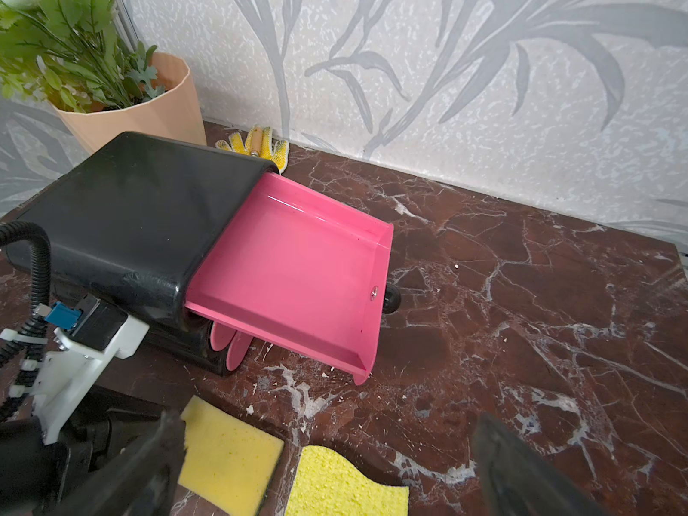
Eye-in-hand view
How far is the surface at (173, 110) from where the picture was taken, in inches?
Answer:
16.2
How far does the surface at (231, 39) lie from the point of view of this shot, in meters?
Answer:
0.583
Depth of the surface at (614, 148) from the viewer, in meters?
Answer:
0.490
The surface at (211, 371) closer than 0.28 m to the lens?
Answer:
No.
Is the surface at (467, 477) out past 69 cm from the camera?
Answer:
No.
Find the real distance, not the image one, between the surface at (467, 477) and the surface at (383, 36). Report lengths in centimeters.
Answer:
59.3
